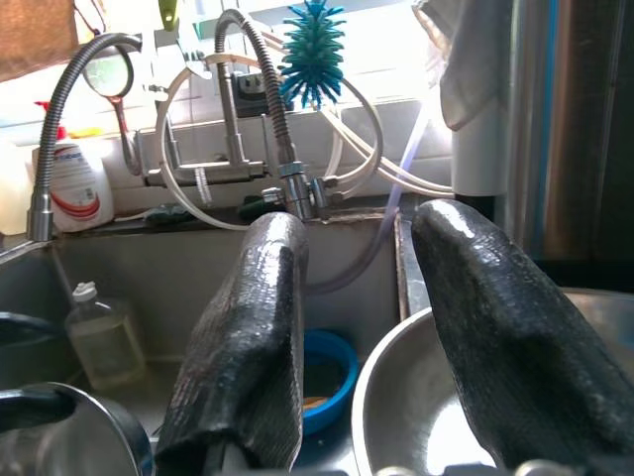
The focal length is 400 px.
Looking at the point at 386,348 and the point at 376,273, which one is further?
the point at 376,273

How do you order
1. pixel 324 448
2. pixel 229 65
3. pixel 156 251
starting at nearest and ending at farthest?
pixel 324 448 < pixel 229 65 < pixel 156 251

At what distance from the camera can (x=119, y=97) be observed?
57.2 centimetres

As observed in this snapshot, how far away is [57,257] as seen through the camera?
0.597 m

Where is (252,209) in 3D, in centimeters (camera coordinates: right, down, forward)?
(-8.0, -3.2, 50.4)

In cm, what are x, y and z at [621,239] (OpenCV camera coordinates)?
(20.1, 0.3, 25.6)

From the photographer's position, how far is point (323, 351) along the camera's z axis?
52.9 cm

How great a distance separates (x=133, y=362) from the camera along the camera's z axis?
0.590 meters

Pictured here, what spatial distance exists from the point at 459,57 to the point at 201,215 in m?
0.349

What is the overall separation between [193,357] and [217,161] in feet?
1.736

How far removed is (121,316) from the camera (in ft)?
1.881

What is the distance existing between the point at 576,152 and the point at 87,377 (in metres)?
0.683

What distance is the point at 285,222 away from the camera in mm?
86

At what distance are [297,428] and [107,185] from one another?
62.7cm

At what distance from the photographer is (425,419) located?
7.03 inches

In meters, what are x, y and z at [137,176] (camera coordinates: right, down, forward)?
(-0.273, -0.091, 0.606)

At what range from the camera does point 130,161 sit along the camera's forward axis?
593 mm

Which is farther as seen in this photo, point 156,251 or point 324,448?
point 156,251

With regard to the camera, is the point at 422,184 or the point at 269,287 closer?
the point at 269,287

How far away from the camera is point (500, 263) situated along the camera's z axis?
65 millimetres

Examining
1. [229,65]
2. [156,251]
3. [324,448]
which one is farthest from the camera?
[156,251]

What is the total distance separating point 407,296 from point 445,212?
206 millimetres
